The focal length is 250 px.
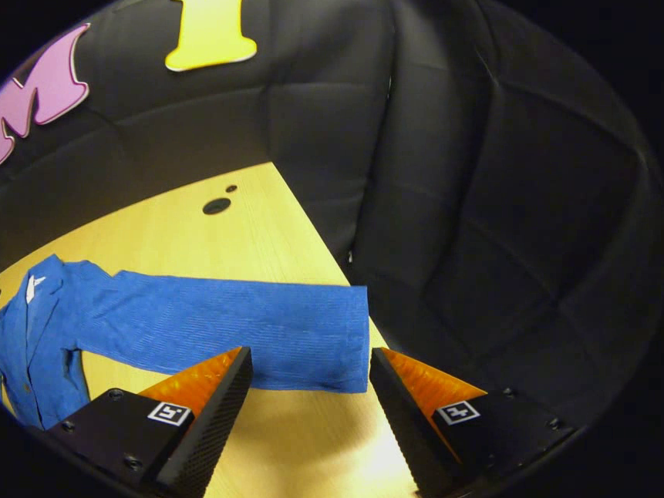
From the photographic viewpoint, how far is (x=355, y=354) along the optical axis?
205 millimetres

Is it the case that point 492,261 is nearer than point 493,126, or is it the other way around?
point 493,126

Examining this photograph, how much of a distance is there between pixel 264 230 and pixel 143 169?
0.36 m

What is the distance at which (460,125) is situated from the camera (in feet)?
1.36

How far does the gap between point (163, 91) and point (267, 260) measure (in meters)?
0.42

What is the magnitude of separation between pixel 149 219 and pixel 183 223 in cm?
10.3

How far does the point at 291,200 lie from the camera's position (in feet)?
1.37

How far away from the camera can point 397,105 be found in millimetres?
488

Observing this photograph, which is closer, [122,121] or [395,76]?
[122,121]

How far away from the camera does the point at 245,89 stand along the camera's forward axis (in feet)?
1.21

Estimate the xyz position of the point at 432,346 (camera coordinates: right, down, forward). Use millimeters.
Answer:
(360, 380, 755)

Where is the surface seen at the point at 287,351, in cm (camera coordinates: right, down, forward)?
(-3.9, 10.7, 20.8)

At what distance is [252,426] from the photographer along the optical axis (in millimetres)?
152

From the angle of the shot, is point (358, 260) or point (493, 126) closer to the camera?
point (493, 126)

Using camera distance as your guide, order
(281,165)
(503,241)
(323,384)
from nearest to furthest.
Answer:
(323,384), (503,241), (281,165)

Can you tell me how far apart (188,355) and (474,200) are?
586 millimetres

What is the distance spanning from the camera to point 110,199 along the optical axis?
40.5 centimetres

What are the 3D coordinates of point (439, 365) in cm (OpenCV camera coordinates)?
(40.2, 46.7, 73.8)

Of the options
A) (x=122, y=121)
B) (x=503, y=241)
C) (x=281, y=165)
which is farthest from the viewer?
(x=281, y=165)

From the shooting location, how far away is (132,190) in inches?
16.77

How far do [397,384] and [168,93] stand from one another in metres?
0.56

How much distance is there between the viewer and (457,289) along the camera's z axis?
599 mm

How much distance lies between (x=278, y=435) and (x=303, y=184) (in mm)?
596
